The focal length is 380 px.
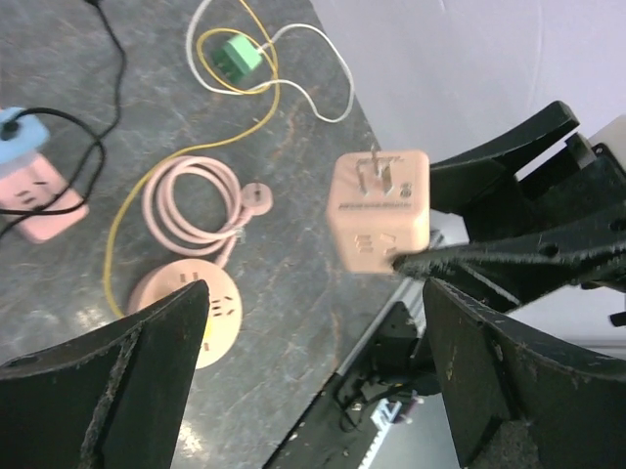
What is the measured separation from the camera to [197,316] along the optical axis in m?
0.134

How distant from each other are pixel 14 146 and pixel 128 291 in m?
0.148

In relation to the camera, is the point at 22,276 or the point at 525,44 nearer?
the point at 22,276

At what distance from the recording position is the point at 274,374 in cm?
43.1

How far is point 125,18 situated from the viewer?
1.265ft

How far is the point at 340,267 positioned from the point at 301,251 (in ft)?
0.242

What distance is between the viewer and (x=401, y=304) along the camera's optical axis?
0.608 m

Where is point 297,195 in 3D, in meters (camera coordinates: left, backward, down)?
(0.028, -0.507, -0.052)

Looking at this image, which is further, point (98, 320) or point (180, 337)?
point (98, 320)

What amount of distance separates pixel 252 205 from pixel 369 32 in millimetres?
389

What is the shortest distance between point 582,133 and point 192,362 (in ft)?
2.006

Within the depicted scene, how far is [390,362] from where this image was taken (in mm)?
505

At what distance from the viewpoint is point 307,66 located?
0.570 metres

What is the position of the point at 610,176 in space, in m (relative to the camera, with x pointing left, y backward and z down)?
(-0.160, -0.208, -0.033)

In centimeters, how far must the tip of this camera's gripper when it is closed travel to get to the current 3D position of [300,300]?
33.5

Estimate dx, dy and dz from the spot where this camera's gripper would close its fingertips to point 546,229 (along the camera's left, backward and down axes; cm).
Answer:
(-14.1, -8.4, -2.3)

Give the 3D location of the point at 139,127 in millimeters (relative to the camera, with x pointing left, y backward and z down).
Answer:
(177, -375, -107)

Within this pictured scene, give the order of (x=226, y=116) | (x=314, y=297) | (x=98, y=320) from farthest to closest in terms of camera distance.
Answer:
(x=314, y=297)
(x=226, y=116)
(x=98, y=320)

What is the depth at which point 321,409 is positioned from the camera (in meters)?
0.464

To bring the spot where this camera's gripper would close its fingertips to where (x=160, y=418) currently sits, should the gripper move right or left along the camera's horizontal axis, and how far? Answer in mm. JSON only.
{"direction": "left", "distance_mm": 42}

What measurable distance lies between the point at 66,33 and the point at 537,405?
441 mm

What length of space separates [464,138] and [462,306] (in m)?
0.583

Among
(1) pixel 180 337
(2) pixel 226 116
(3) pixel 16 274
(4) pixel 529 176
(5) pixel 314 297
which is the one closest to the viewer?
(1) pixel 180 337

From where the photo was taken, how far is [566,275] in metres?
0.202

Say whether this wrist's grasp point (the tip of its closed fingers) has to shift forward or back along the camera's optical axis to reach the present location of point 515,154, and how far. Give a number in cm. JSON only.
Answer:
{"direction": "forward", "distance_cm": 9.2}

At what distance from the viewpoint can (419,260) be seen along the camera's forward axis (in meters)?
0.214

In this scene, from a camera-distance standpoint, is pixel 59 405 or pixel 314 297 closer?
pixel 59 405
